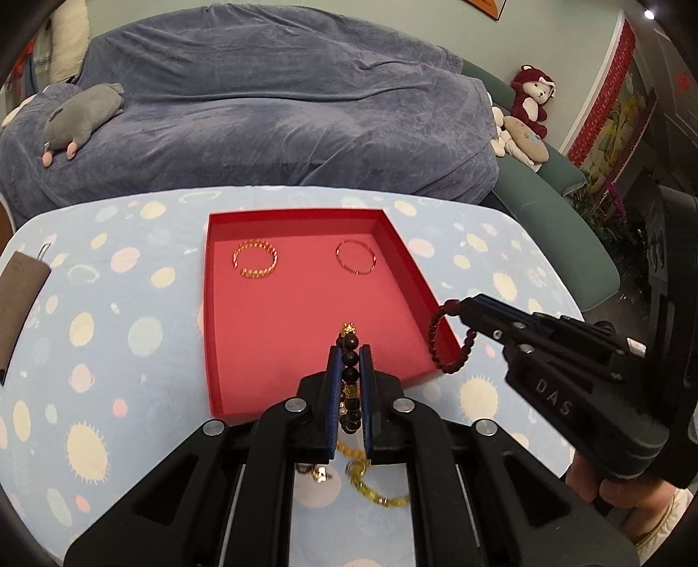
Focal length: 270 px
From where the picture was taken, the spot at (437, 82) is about 102.9 cm away.
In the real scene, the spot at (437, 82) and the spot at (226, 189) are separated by 125.2 cm, point to point.
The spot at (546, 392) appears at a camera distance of 7.3 cm.
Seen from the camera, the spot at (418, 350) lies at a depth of 30.0 cm.
